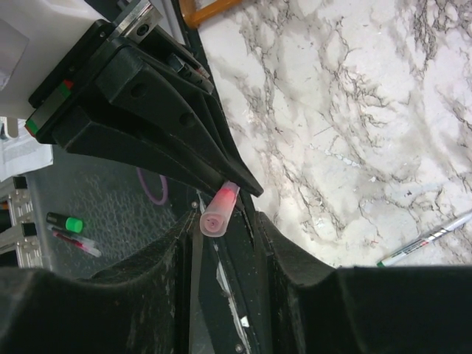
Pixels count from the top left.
<question>How far left or right should I steer the arm to line up with the magenta pen cap at (215, 217)? A rough figure will do. Don't use digits.</question>
<answer>five millimetres left</answer>
<question>Does the white pen at (420, 243) lie on the left-hand or right-hand side of the gripper?</question>
<answer>right</answer>
<question>Approach-axis distance from fingertips to the white pen at (420, 243), please. A rough figure will do. Don't use digits.</question>
<answer>eighty-nine millimetres</answer>
